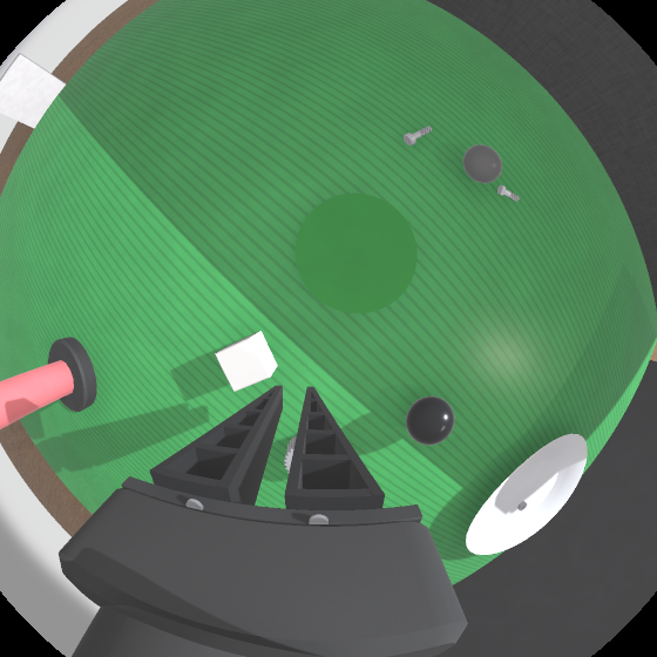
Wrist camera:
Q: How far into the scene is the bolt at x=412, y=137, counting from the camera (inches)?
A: 6.8
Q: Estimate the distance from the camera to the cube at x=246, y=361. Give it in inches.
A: 7.0
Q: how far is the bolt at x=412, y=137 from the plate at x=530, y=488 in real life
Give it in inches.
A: 17.4
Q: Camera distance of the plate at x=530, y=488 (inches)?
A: 9.3
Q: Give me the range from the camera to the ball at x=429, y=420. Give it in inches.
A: 7.1
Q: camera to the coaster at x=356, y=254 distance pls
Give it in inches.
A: 7.7
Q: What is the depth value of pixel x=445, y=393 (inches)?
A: 8.5
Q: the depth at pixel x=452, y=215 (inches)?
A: 7.6
